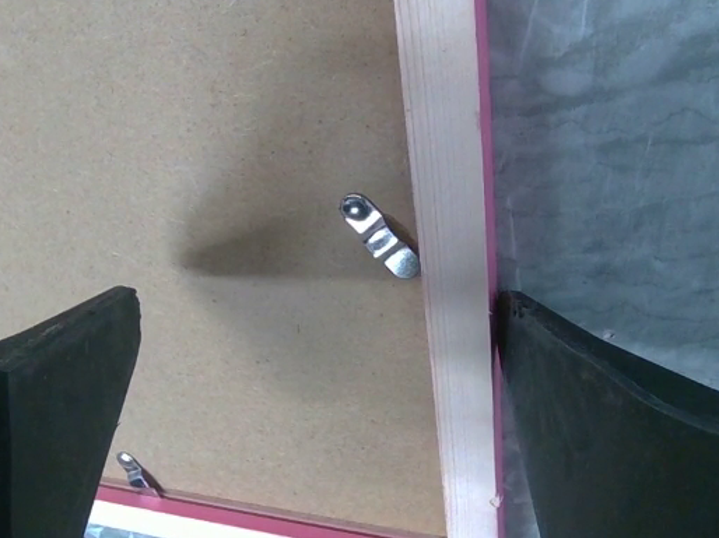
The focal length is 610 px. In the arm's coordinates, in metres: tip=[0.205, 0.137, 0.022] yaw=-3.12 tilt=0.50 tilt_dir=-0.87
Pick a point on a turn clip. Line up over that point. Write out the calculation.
Turn clip: at (378, 232)
Spot straight below the gripper: (337, 267)
Gap right in the picture: about 0.011 m
Gap up in the picture: about 0.013 m
Picture right, in the arm's axes = (cos(yaw), sin(yaw)) = (cos(-3.12), sin(-3.12)) = (-1.000, -0.022)
Picture up, in the arm's axes = (-sin(yaw), cos(yaw)) = (0.022, -1.000)
Move = gap right * picture right + gap up * picture up = 0.011 * (-1.000, -0.022) + 0.013 * (0.022, -1.000) = (-0.011, -0.013) m
Target = tip + move = (0.205, 0.137) + (-0.011, -0.013) = (0.194, 0.124) m
Distance to move = sqrt((-0.011)^2 + (-0.013)^2) = 0.017 m
Lined up before moving (within 0.02 m)? 0.017 < 0.02, so yes
